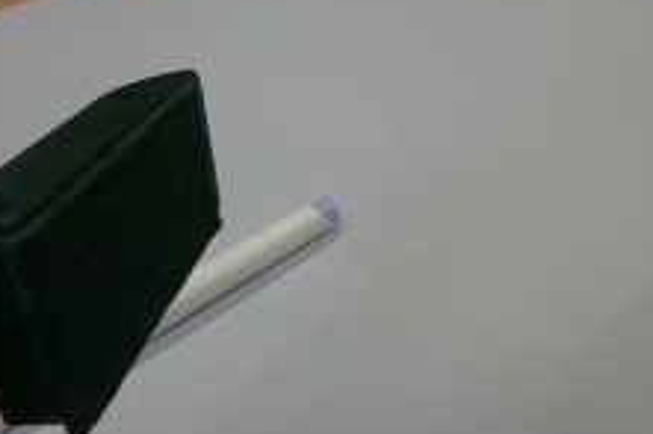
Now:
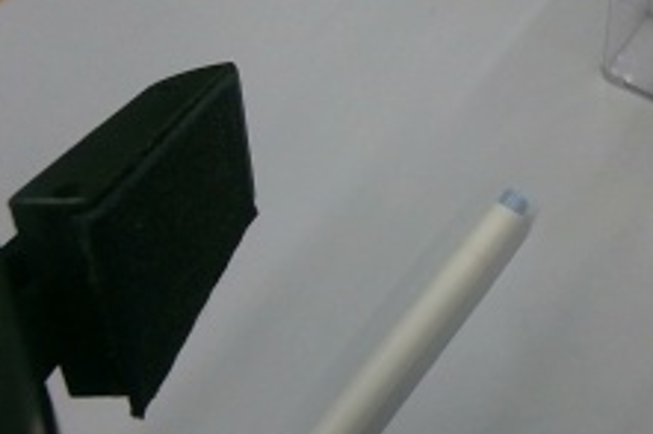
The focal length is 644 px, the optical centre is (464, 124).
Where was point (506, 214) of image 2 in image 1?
[312, 214]
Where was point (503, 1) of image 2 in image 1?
[404, 63]
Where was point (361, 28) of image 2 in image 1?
[275, 66]
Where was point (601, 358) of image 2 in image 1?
[347, 357]
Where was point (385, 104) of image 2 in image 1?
[263, 124]
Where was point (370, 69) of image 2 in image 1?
[266, 96]
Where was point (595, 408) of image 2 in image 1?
[319, 400]
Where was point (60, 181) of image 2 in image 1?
on the gripper
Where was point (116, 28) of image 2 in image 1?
[79, 38]
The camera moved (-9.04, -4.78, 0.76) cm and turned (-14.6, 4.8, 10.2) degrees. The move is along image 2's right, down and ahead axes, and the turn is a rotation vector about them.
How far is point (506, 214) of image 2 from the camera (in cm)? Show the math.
In image 1: (312, 214)
Lens distortion: small
With the camera's turn undone = (312, 214) rotated by (14.6, -4.8, -10.2) degrees = (259, 81)
Parallax in x = 259 - 506 = -247 px
Pixels from centre = 259 - 464 = -205 px
Depth = (focal length * move right - pixels from centre * move ahead) / parallax = (644 * (-9.04) - (-205) * 0.76) / (-247) = (-5821.76 - (-155.8)) / (-247) = -5665.96 / (-247) = 22.9 cm
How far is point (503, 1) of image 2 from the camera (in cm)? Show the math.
In image 1: (404, 63)
Lens distortion: small
With the camera's turn undone = (404, 63) rotated by (14.6, -4.8, -10.2) degrees = (318, -94)
Parallax in x = 318 - 503 = -185 px
Pixels from centre = 318 - 464 = -146 px
Depth = (focal length * move right - pixels from centre * move ahead) / parallax = (644 * (-9.04) - (-146) * 0.76) / (-185) = (-5821.76 - (-110.96)) / (-185) = -5710.8 / (-185) = 30.9 cm
